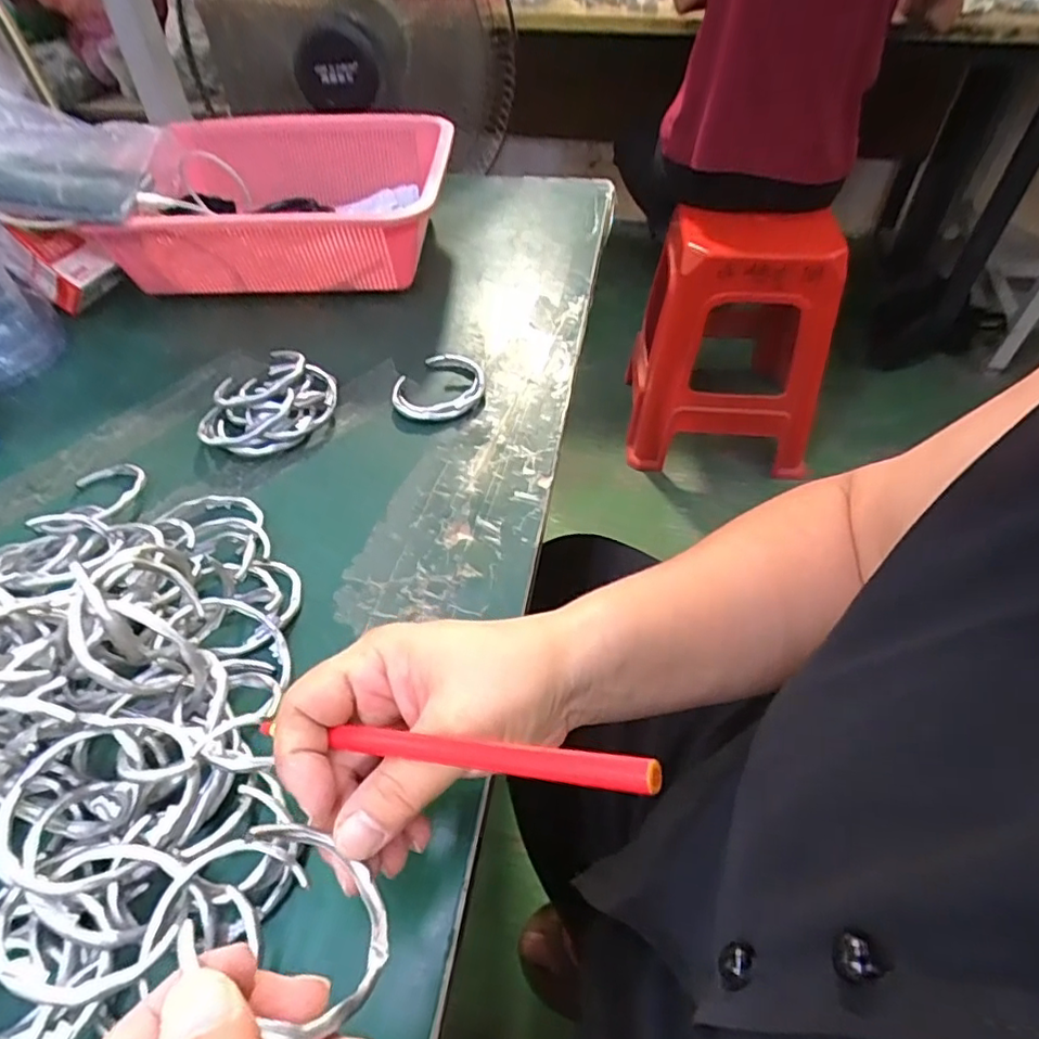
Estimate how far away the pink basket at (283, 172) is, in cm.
57.0
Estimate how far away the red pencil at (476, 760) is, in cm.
21.0
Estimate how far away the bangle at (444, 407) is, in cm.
46.6
